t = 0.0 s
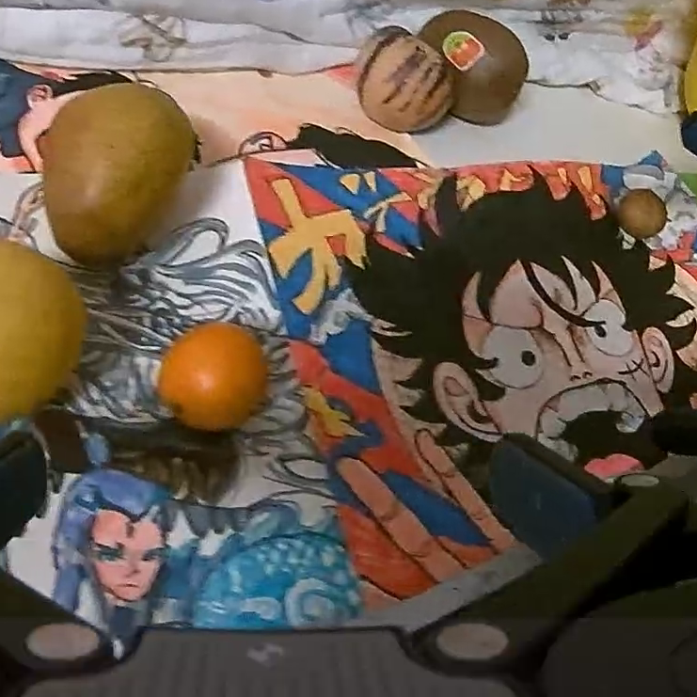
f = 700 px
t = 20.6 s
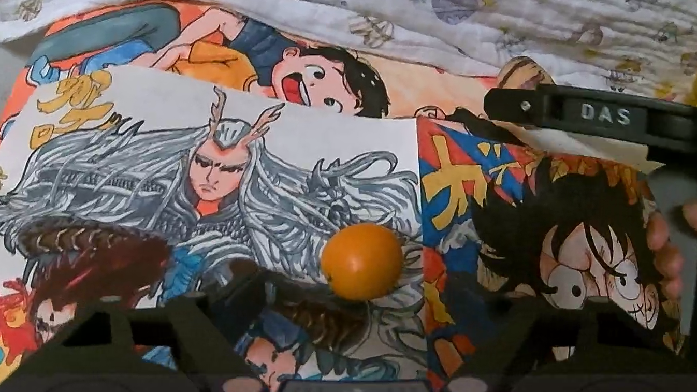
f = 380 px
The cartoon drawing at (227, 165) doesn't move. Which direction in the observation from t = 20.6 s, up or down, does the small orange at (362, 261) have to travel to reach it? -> Up.
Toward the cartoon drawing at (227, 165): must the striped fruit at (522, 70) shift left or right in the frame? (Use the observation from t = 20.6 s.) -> Left.
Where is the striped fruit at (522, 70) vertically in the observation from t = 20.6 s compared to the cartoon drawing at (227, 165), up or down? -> Up.
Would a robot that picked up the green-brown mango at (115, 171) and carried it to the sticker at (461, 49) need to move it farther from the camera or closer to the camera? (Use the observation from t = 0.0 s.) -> Farther.
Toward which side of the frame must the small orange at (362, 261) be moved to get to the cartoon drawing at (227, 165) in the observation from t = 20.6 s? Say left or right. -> Left.
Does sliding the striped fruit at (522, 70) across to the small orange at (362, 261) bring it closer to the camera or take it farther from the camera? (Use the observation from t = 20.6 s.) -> Closer.
